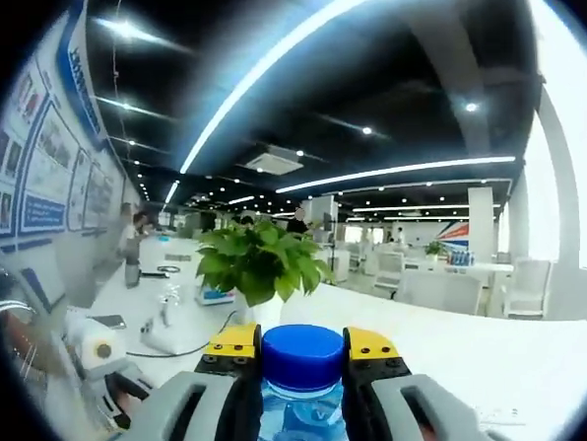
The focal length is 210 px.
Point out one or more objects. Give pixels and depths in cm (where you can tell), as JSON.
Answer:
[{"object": "bottle", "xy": [303, 416]}, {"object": "blue cap", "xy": [300, 356], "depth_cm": 7.1}, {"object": "leafy green plant", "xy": [261, 258], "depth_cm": 49.2}, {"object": "table", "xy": [473, 357]}, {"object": "poster wall", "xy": [49, 170]}]

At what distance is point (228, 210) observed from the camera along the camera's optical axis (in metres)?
4.880

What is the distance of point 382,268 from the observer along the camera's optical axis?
2.754 m

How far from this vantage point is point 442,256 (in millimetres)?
2565

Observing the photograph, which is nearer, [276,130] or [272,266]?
[272,266]

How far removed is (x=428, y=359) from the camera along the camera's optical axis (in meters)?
0.345

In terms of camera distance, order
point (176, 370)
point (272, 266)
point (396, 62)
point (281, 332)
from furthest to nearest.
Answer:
point (396, 62)
point (272, 266)
point (176, 370)
point (281, 332)

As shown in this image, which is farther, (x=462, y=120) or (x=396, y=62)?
(x=462, y=120)

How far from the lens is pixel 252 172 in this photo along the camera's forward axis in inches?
186.19

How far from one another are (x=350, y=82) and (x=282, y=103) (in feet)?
3.229

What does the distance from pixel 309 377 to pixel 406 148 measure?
378.2cm

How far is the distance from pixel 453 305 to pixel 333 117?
2.805 metres

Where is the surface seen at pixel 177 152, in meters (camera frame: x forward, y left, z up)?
(3.833, 2.500, 1.464)

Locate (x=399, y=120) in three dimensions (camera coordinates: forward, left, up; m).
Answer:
(2.485, -1.503, 1.450)

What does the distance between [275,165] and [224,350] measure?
4.309 m

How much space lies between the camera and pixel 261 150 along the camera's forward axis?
12.571ft

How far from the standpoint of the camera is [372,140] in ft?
10.094

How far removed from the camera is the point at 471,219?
337.2 centimetres
